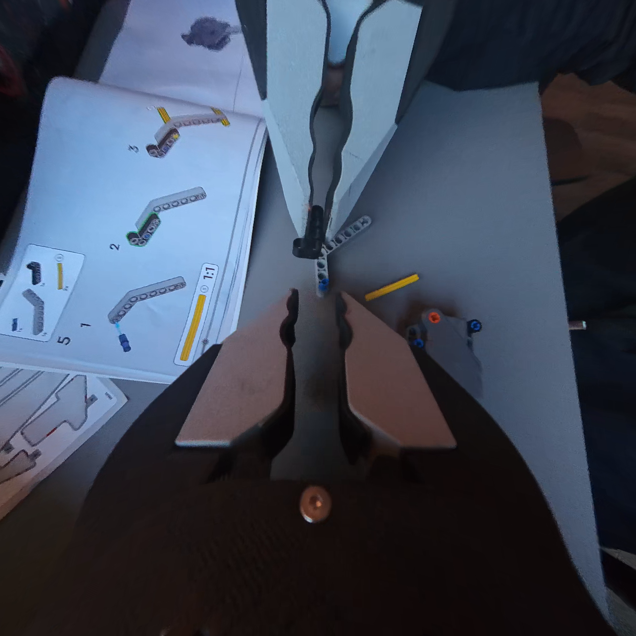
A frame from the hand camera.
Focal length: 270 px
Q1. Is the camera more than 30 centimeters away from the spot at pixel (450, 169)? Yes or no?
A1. no

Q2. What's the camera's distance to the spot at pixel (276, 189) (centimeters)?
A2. The z-distance from the camera to the spot at pixel (276, 189) is 18.9 centimeters.

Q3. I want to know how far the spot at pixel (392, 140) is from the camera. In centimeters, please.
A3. Measured from the camera, the spot at pixel (392, 140) is 21.1 centimeters away.

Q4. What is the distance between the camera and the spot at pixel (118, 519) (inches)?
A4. From where the picture was taken, the spot at pixel (118, 519) is about 2.0 inches away.

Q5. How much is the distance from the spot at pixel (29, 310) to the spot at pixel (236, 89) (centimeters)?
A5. Going straight from the spot at pixel (29, 310) to the spot at pixel (236, 89) covers 20.8 centimeters.

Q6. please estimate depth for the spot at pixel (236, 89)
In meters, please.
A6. The estimated depth of the spot at pixel (236, 89) from the camera is 0.208 meters.

